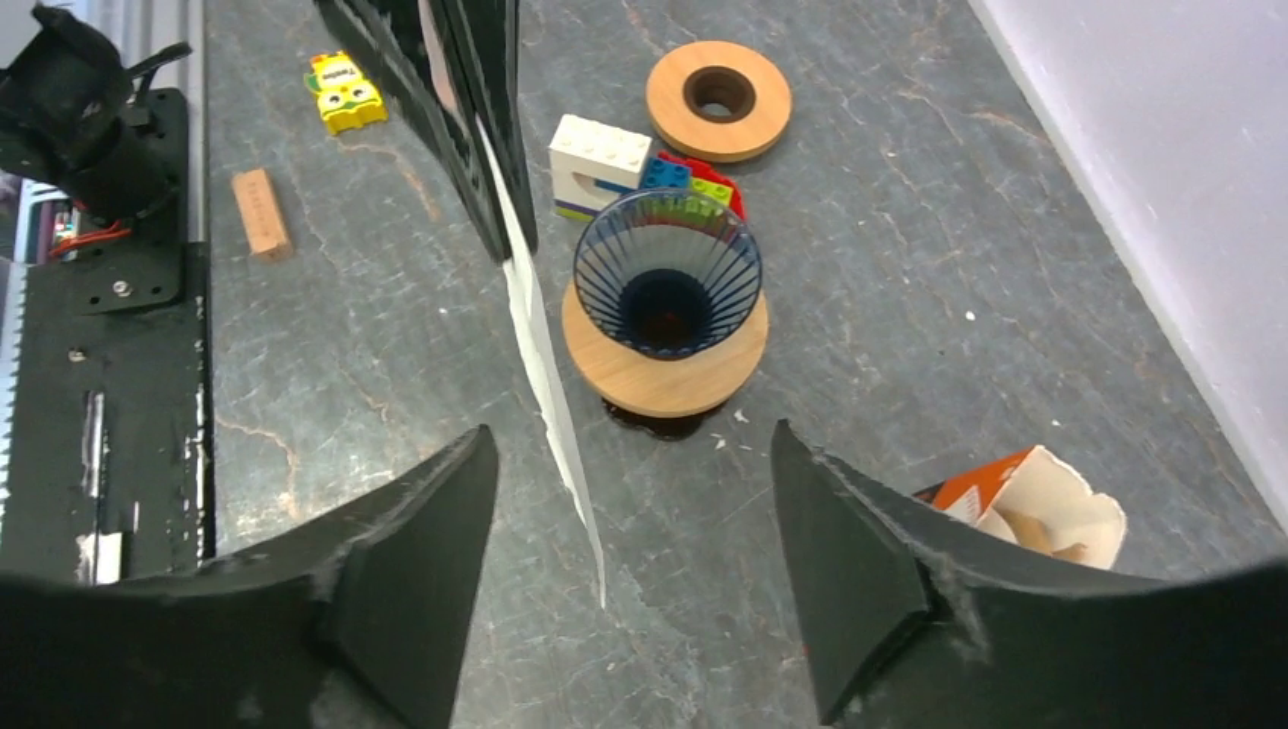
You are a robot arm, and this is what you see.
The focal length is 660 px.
Can you estimate how wide the filter near x=669, y=254 actually is? Tell me briefly.
About 9.5 centimeters across.
